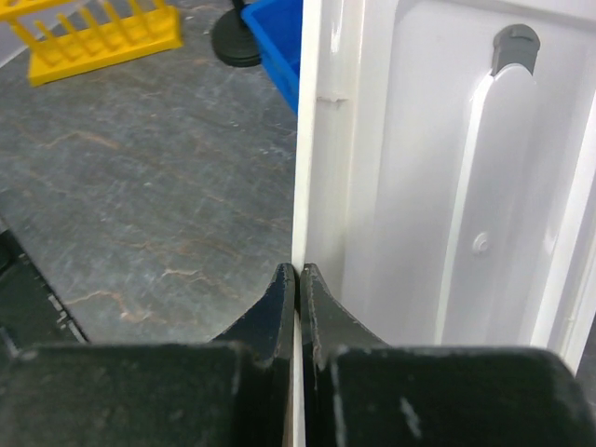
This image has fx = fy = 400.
Operator: Of the yellow rack at (88, 33) and the white lid at (488, 168), is the latter farther from the camera? (yes/no)
Robot: No.
Operator: Of the spot at (284, 218) and the spot at (462, 277), is the latter farther from the camera? (yes/no)
Robot: No.
Operator: Of the spot at (10, 115) and the spot at (154, 171), is the latter farther from the camera? (yes/no)
Robot: No.
Operator: Of the spot at (378, 33) and the spot at (485, 213), is the latter farther from the camera? (yes/no)
Robot: Yes.
